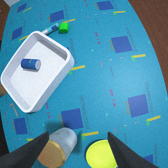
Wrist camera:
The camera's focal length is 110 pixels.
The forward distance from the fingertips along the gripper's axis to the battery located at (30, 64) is 185mm.
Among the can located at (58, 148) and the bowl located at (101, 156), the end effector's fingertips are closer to the can.
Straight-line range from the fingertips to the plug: 328mm.
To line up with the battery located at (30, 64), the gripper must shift left.
